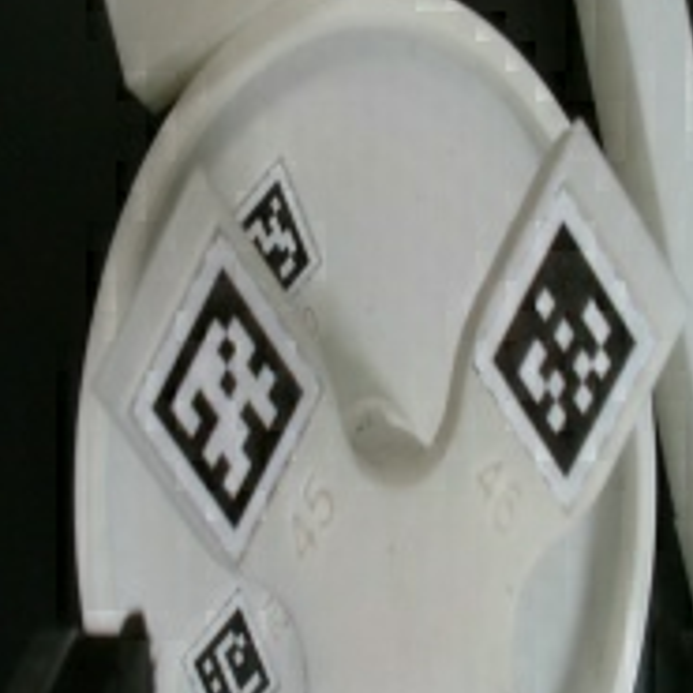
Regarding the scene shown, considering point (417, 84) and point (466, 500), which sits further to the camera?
point (417, 84)

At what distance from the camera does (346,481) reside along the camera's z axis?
0.346ft

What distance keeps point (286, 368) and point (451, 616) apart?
0.129ft

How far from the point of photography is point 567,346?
10.6cm

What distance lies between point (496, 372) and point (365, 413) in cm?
10.8

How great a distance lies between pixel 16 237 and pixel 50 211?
1.3 centimetres

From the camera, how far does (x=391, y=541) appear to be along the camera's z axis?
0.349ft

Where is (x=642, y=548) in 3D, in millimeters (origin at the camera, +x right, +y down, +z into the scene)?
(104, 40, 206)

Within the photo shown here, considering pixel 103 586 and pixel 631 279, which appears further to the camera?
pixel 103 586

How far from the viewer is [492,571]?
0.351ft

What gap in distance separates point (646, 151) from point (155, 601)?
0.19 meters

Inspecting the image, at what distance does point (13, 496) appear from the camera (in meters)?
0.21

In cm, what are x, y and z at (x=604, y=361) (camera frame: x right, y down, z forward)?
(4.7, 0.2, 10.7)

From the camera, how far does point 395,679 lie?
107 mm

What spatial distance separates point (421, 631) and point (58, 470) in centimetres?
15.6

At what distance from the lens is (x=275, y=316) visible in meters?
0.10

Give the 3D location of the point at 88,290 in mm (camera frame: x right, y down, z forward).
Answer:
(-90, -11, 210)

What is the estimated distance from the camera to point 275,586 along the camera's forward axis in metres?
0.11

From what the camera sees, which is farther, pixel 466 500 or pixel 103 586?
pixel 103 586

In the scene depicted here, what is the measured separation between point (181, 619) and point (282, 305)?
132mm

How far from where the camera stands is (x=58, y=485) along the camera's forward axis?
0.696ft
